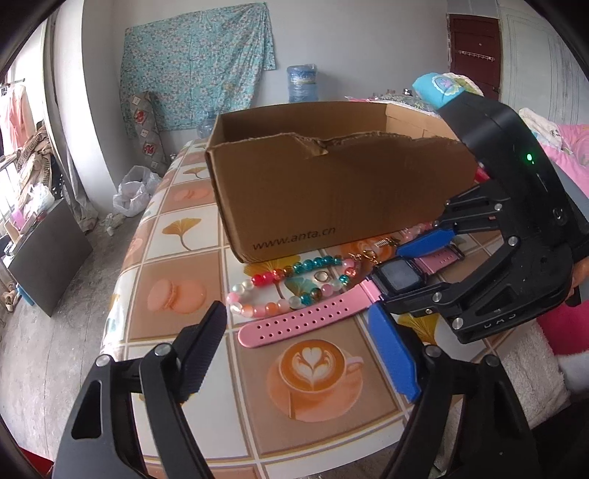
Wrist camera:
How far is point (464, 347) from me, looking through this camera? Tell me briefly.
The distance between the lens and point (464, 347) is 13.8 cm.

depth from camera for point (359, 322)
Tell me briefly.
The z-distance from the camera to point (359, 322) is 15.6 cm.

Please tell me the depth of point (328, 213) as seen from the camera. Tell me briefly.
From where the picture was taken, point (328, 213) is about 18.9 cm away.

